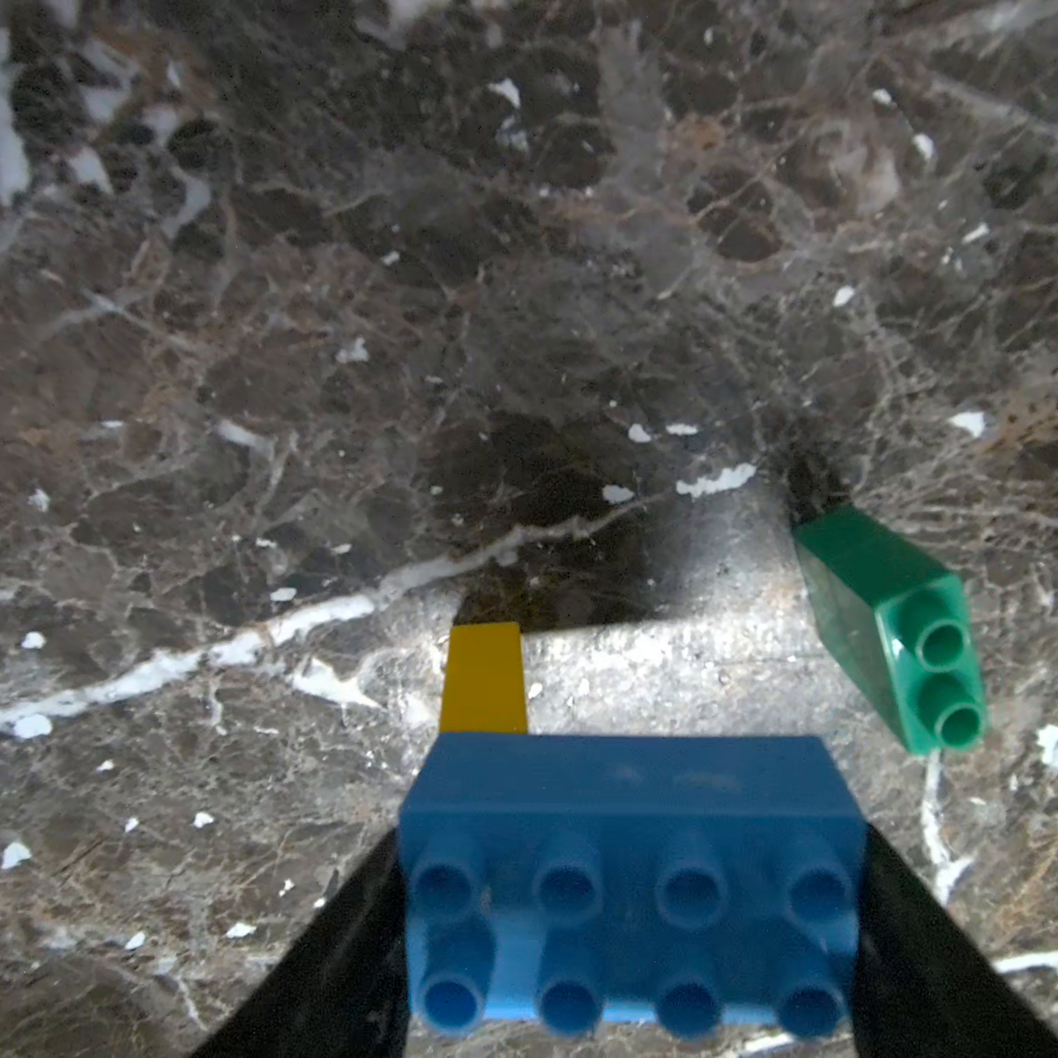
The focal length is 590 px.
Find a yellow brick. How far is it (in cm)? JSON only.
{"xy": [487, 676], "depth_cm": 11.9}
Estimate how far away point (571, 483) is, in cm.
13.0
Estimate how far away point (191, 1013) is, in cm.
16.2
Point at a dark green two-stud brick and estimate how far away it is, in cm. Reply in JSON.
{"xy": [883, 623], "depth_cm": 10.2}
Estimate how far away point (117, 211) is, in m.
0.109
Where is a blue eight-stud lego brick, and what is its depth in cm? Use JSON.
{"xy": [628, 817], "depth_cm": 7.8}
